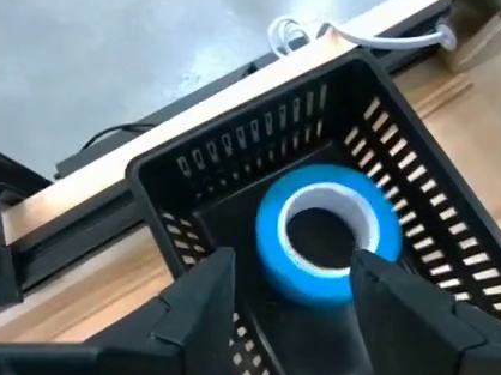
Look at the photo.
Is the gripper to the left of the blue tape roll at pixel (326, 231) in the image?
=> yes
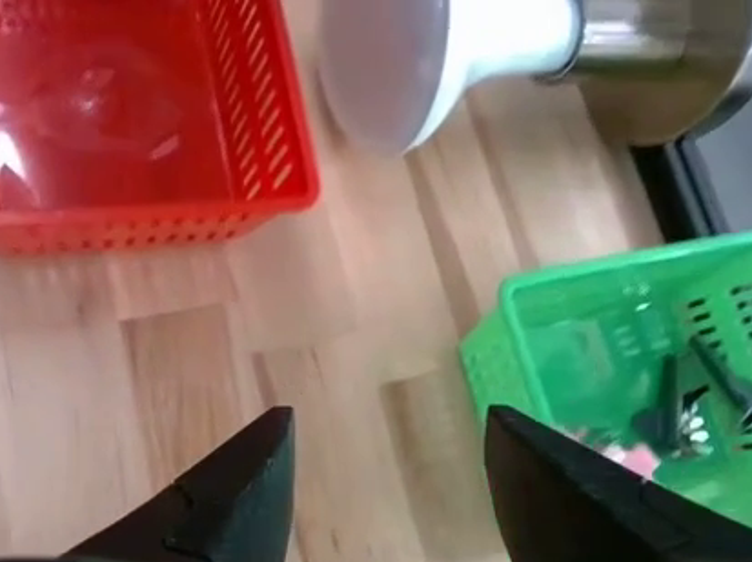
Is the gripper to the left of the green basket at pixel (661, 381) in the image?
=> yes
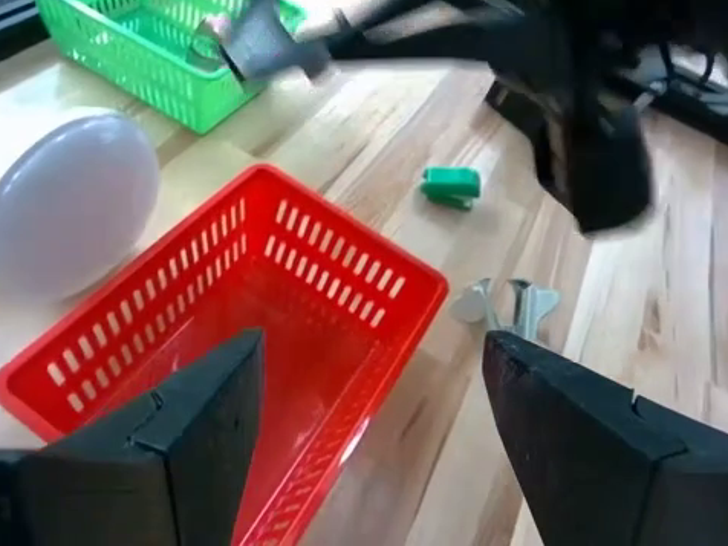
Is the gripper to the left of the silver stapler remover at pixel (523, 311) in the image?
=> yes
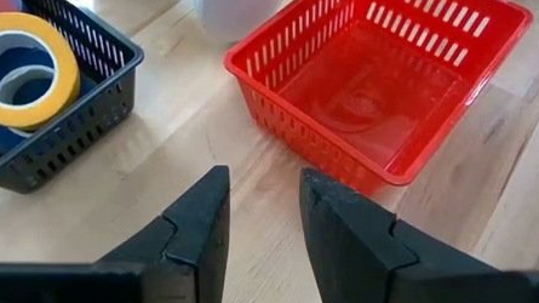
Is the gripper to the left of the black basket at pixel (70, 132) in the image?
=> no
